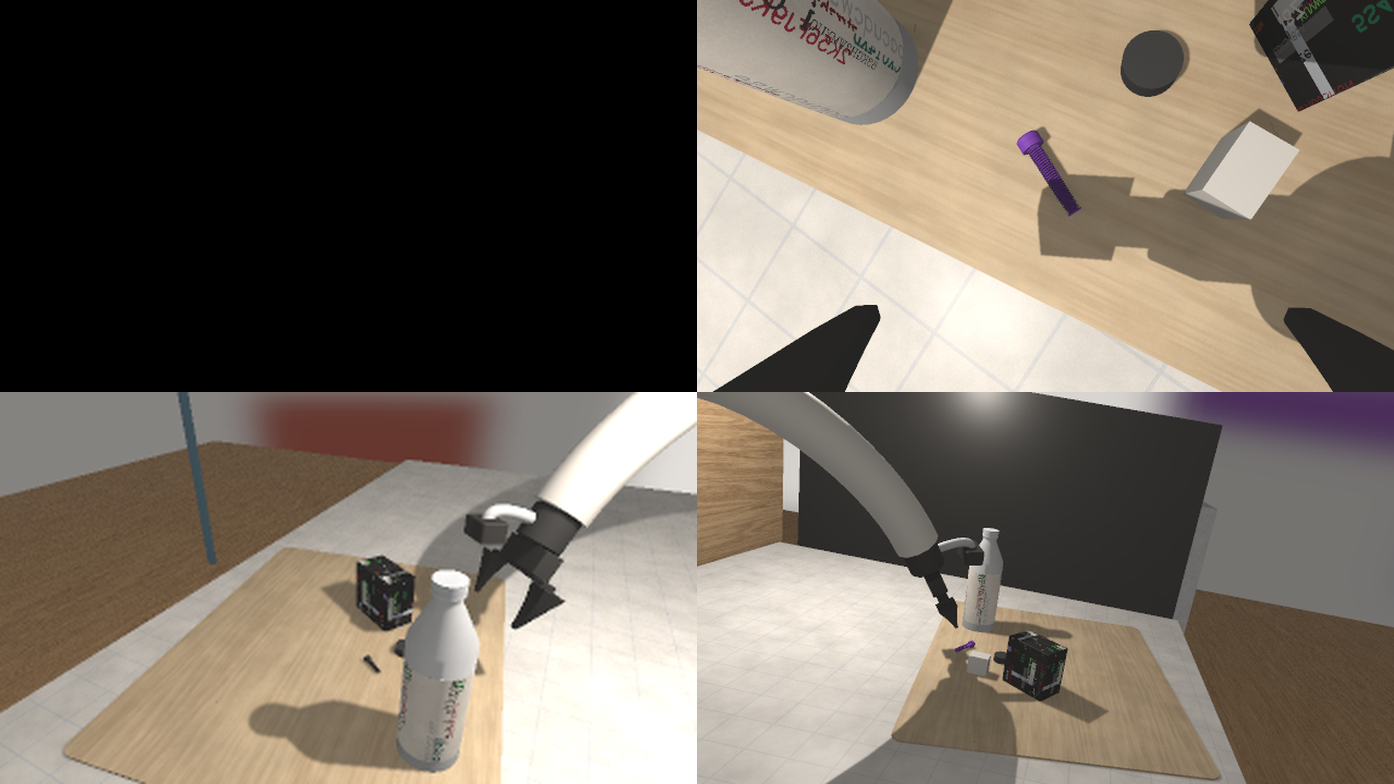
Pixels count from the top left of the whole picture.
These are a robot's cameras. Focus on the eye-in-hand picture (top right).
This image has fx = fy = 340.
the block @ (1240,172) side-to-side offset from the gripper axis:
Right 67 millimetres
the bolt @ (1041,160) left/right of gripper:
Left
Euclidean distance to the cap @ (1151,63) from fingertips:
123 millimetres
